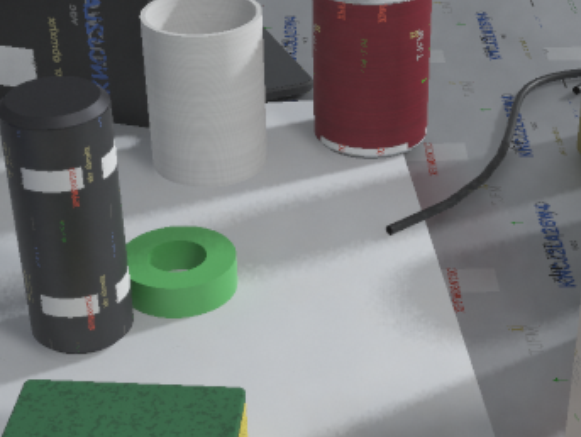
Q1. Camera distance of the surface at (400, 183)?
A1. about 0.825 m

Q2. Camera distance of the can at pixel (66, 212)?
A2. about 0.632 m

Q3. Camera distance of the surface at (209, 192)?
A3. about 0.821 m

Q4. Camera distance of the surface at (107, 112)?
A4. about 0.628 m

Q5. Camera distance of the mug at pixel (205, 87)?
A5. about 0.792 m

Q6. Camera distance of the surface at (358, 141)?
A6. about 0.844 m

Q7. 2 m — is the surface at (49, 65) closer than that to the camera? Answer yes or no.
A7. yes

